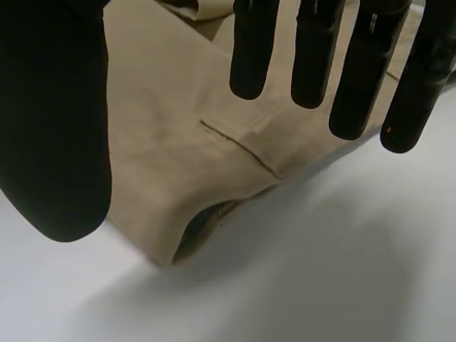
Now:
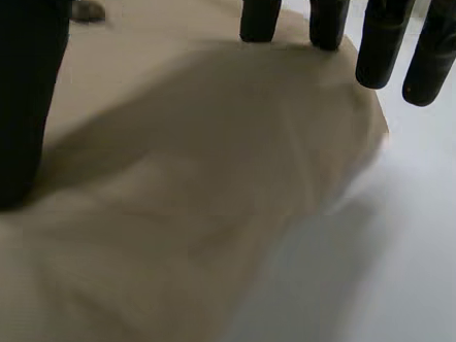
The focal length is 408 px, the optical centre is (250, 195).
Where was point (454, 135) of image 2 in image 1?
out of view
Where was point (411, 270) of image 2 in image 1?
out of view
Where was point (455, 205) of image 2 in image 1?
out of view
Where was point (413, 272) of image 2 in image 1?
out of view
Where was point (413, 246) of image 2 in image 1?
out of view
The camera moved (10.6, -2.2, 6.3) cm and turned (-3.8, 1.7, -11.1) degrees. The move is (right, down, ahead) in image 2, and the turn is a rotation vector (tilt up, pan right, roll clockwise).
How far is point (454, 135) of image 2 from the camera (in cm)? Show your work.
Match in image 1: out of view, so can't triangulate
Depth ≈ 30.0 cm
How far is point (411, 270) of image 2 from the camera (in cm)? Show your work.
Match in image 1: out of view, so can't triangulate
Depth ≈ 18.2 cm
